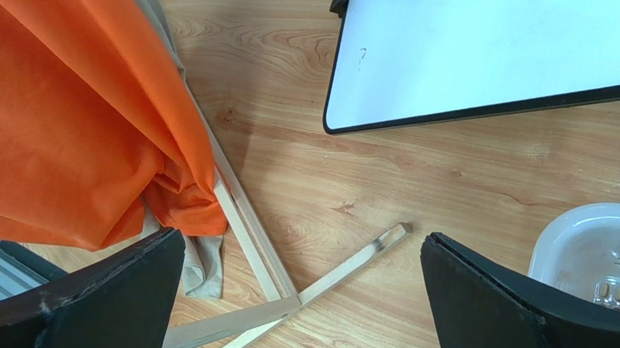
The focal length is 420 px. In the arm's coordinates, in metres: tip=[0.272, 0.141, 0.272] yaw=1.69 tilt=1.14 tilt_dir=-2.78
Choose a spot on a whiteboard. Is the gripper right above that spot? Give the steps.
Whiteboard: at (538, 26)
Spot straight below the gripper: (436, 257)
Offset right in the image: about 0.089 m
Offset up in the image: about 0.111 m
Image right, in the arm's axes = (cos(yaw), sin(yaw)) = (cos(1.69), sin(1.69)) = (-0.119, 0.993)
Image up, in the arm's axes = (-sin(yaw), cos(yaw)) = (-0.993, -0.119)
Move = offset right * image right + offset up * image up = 0.089 * (-0.119, 0.993) + 0.111 * (-0.993, -0.119) = (-0.121, 0.075) m
Goal = tip + move = (0.272, 0.141) + (-0.121, 0.075) = (0.151, 0.216) m
Distance to move = sqrt((-0.121)^2 + 0.075^2) = 0.142 m
Lined up (within 0.02 m)? 0.142 >= 0.02, so no
